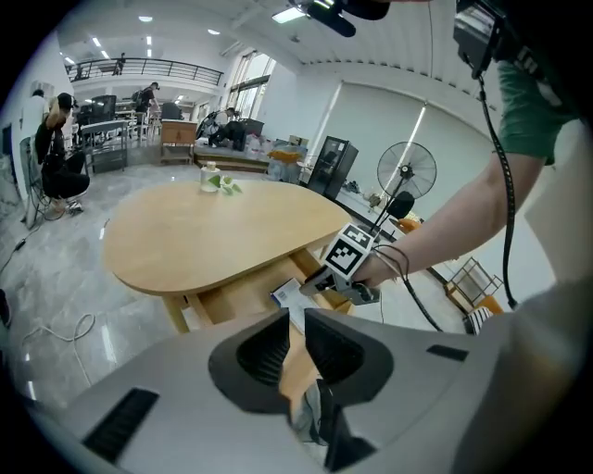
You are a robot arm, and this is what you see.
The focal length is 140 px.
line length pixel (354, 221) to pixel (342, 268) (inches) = 90.5
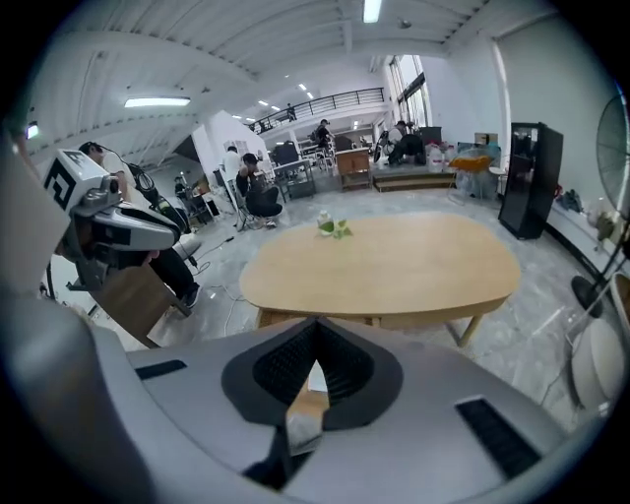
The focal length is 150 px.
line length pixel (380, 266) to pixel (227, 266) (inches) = 67.3
